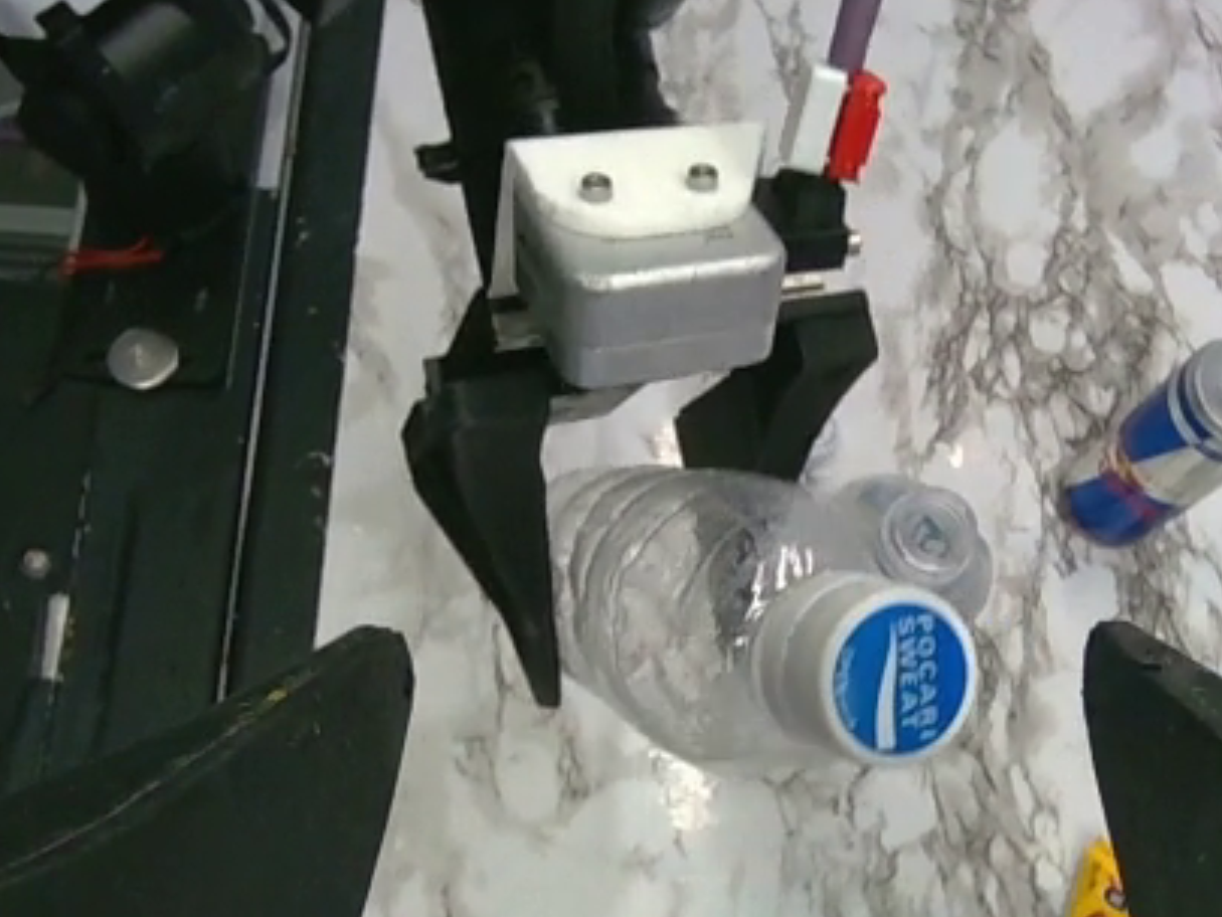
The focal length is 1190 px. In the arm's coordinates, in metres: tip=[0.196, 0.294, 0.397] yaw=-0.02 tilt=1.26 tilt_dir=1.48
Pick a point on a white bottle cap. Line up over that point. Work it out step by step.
White bottle cap: at (864, 659)
Going straight down, the gripper lands at: (576, 882)
Offset right in the picture ≈ 0.025 m
Offset up in the picture ≈ 0.007 m
Picture right, in the arm's axes = (cos(yaw), sin(yaw)) = (cos(-0.02), sin(-0.02)) = (1.000, -0.020)
Picture up, in the arm's axes = (-sin(yaw), cos(yaw)) = (0.020, 1.000)
Move = offset right × picture right + offset up × picture up = 0.025 × (1.000, -0.020) + 0.007 × (0.020, 1.000) = (0.025, 0.007) m
New position = tip + move = (0.196, 0.294) + (0.025, 0.007) = (0.221, 0.301) m
Length of the move = √(0.025² + 0.007²) = 0.026 m
Lined up already (within 0.02 m)? 0.026 ≥ 0.02, so no
